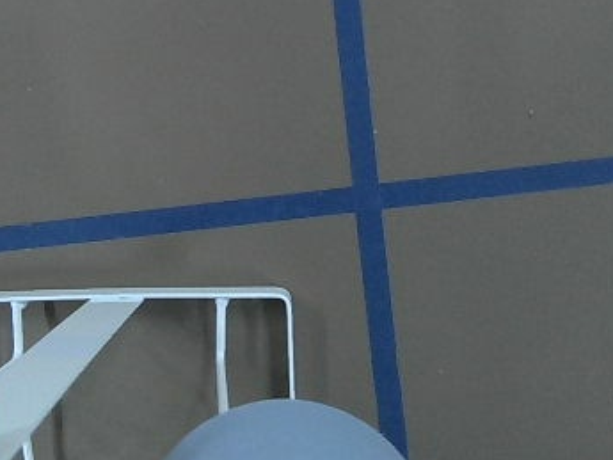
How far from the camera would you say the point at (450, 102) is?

about 31.7 centimetres

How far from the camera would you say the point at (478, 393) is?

about 32.8 centimetres

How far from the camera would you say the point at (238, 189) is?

about 32.0 centimetres

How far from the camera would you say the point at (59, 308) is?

about 32.3 centimetres

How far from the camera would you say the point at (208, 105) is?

about 31.6 centimetres

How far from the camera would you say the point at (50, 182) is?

about 31.9 centimetres

